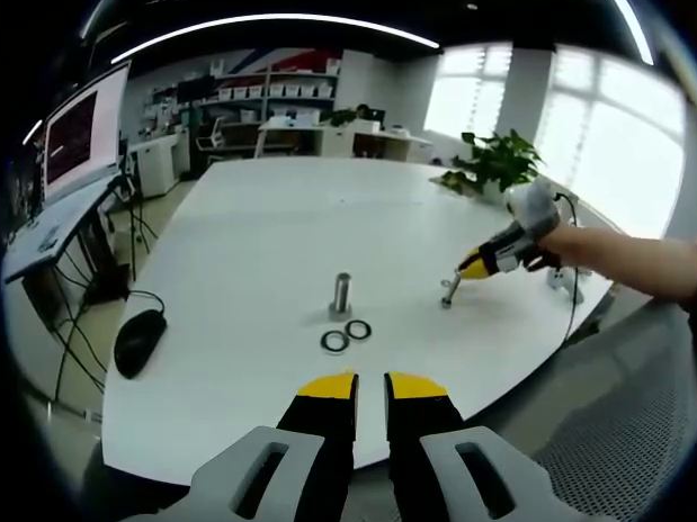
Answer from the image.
Which is the closer of the two, the spot at (546, 239) or the spot at (310, 243)? Answer: The spot at (546, 239) sits closer.
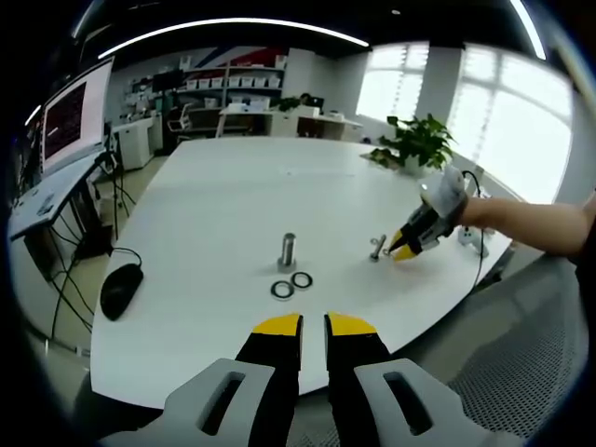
Which is the closer of the two, the spot at (331, 70) or the spot at (439, 108)? Answer: The spot at (439, 108) sits closer.
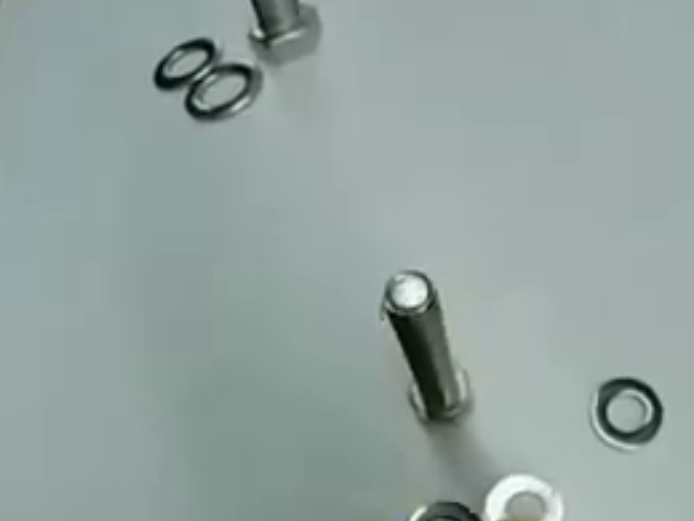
Which is the closer of the two, the spot at (679, 415) or the spot at (444, 166)? Answer: The spot at (679, 415) sits closer.
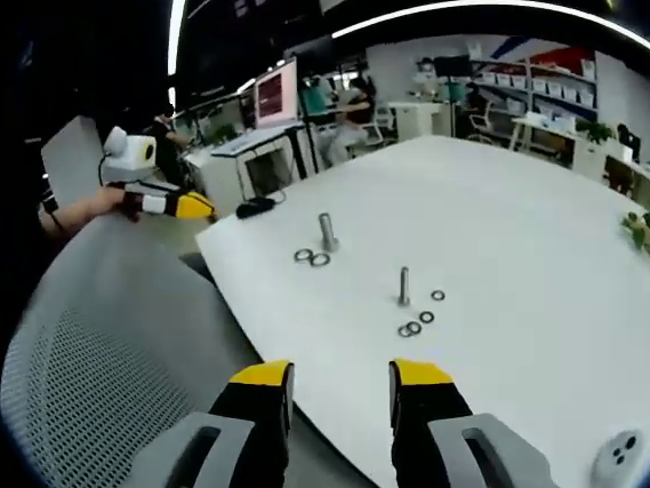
Which is the closer of the two, the spot at (234, 306) or the spot at (328, 154)? Answer: The spot at (234, 306) sits closer.
